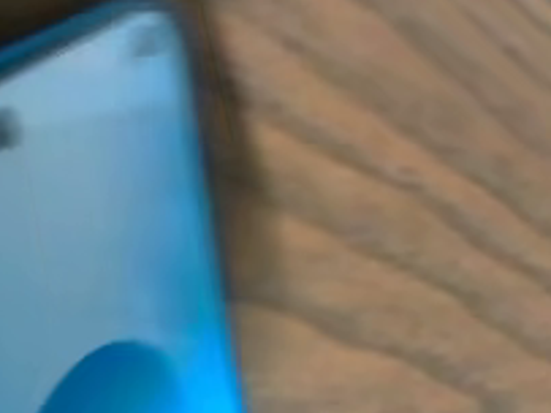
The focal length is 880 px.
**Give me the depth of the spot at (316, 387). Reply in plain English.**
141 mm or so.

**Find the distance between the spot at (101, 270) and the camera. Reply in plain English.**
I'd say 92 mm.

**Which object, the spot at (207, 72) or the spot at (454, 259), has more distance to the camera? Reply in plain English.**
the spot at (454, 259)

**Can you estimate how far the spot at (101, 270) is from the spot at (207, 72)? Reply in plain English.**
Approximately 34 mm.

**How far back from the lens is the spot at (109, 120)? Reply in plain English.**
It's roughly 92 mm from the lens.

**How far off is the spot at (202, 245) from whoever took this picture? Reply in plain English.**
It's roughly 108 mm from the lens.

